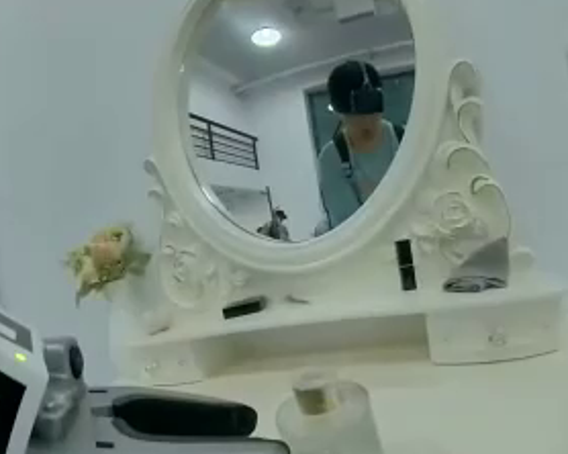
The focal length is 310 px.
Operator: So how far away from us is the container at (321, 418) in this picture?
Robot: 171 mm
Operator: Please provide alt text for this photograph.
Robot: An ornate white dressing table with an oval mirror reflecting a person in a dark cap, with flowers and small items nearby.
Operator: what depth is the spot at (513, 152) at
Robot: 381 mm
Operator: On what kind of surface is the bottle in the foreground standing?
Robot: It is standing on the pale top of a dressing table.
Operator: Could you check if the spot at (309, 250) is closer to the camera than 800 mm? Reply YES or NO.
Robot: YES
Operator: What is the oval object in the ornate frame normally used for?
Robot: It is normally used for viewing one's own reflection, for example while grooming.
